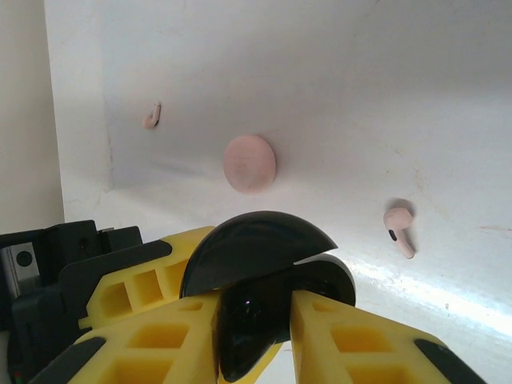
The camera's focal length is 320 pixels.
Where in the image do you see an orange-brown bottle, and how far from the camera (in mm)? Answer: This image doesn't seem to have an orange-brown bottle in it.
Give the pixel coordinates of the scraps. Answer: I can't find the scraps in this picture.
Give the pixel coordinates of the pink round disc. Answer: <250, 162>
